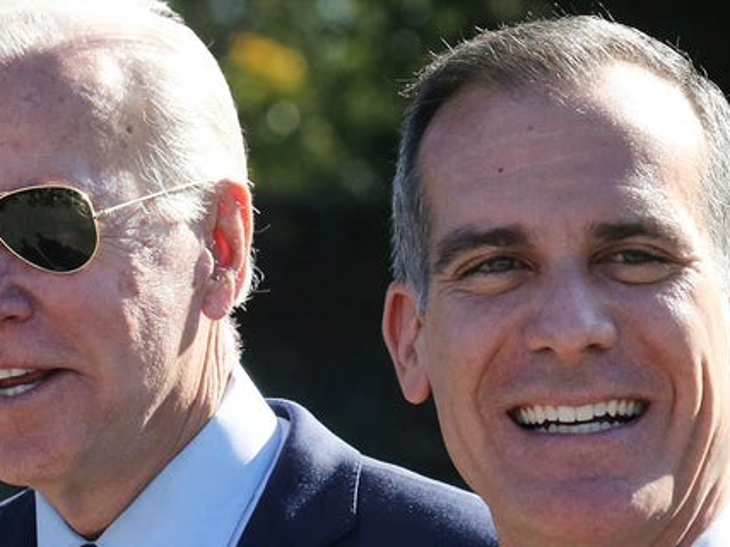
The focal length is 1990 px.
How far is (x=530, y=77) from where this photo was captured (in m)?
3.10

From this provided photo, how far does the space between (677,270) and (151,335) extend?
112 cm

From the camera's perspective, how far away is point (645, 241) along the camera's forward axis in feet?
9.54

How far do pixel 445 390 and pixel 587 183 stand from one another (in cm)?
40

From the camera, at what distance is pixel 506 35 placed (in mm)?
3206

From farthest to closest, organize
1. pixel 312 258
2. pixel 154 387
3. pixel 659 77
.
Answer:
pixel 312 258
pixel 154 387
pixel 659 77

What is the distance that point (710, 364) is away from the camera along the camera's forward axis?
9.71ft

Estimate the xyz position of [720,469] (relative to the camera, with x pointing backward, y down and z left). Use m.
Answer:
(-3.01, 0.29, -0.54)

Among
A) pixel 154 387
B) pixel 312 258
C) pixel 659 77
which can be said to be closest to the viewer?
pixel 659 77

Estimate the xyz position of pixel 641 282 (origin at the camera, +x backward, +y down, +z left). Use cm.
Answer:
(-293, 1, -41)

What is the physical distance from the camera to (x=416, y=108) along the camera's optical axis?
3.28 m

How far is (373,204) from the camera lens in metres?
9.67

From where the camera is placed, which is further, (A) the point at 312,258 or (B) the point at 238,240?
(A) the point at 312,258

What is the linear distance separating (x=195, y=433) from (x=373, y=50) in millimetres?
7708

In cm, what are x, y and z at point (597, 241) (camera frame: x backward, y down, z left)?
(-292, -5, -34)

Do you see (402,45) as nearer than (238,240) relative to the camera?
No

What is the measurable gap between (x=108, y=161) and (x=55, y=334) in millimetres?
336

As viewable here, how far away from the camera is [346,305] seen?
956 cm

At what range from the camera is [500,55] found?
10.3 ft

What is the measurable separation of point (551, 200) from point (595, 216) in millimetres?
73

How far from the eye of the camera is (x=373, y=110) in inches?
459

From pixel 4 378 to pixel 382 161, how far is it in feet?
21.3
